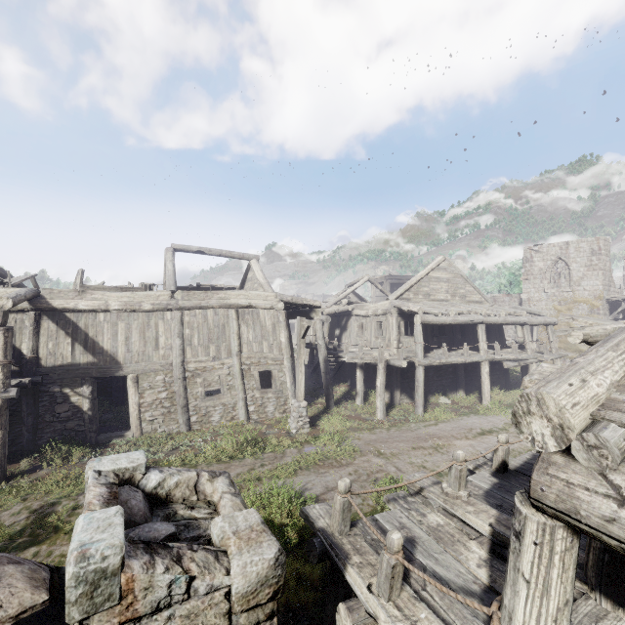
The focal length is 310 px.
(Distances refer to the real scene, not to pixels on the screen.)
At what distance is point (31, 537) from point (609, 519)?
32.2ft

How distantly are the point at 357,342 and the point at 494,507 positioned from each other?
16857 millimetres

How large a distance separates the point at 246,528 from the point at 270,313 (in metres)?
12.6

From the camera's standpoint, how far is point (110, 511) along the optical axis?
2293mm

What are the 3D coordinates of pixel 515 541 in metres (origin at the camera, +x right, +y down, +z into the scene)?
(1.58, 1.78, 2.43)

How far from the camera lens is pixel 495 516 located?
477 cm

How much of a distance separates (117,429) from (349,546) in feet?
40.8

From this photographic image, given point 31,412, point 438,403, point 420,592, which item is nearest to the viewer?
point 420,592

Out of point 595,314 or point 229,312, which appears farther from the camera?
point 595,314

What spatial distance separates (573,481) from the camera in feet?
6.93

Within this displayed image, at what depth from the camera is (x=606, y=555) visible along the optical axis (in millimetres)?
3328

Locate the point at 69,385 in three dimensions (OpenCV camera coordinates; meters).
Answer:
(-8.91, 2.67, 11.47)

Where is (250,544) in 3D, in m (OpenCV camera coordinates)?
(-0.51, 1.91, 2.57)

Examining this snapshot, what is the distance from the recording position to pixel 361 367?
17219 millimetres

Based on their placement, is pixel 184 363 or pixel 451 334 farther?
pixel 451 334

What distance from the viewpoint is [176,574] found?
215 cm

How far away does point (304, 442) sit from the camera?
11812 mm

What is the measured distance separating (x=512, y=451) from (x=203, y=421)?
12.1m

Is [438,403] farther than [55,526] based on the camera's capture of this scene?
Yes

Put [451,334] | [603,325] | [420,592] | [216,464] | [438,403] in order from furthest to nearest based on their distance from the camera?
[451,334] → [438,403] → [216,464] → [603,325] → [420,592]

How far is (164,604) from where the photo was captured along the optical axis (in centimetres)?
212

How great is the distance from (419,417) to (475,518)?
1082cm

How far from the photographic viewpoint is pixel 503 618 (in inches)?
96.2
